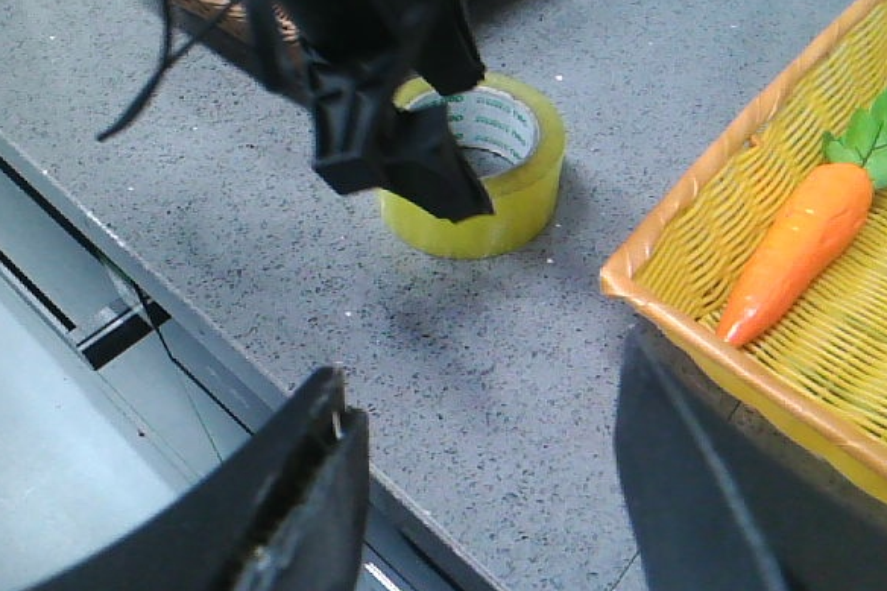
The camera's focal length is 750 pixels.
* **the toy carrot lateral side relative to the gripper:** right
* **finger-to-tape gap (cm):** 35
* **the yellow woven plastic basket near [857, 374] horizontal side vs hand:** right
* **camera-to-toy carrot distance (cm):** 39
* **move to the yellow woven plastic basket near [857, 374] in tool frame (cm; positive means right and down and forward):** [18, 13, 22]
